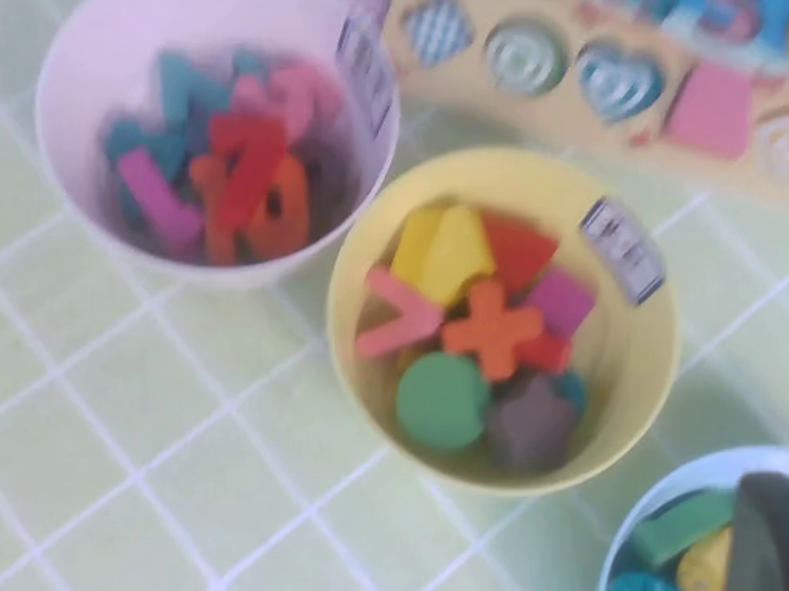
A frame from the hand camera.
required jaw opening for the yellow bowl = 107 mm.
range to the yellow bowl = 355 mm.
